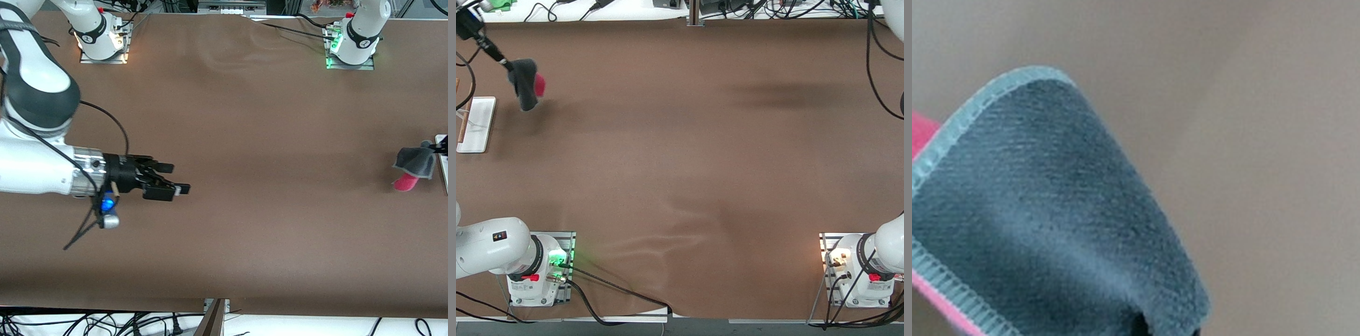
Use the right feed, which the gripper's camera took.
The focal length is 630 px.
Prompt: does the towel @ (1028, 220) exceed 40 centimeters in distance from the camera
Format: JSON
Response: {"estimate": false}

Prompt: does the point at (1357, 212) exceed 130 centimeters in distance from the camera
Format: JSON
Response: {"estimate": false}

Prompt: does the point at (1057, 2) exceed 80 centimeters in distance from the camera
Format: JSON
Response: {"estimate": false}

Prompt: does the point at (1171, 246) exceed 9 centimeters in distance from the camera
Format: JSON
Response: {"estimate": true}

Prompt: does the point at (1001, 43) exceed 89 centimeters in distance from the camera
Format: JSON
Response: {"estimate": false}

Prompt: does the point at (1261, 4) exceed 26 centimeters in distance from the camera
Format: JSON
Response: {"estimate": true}

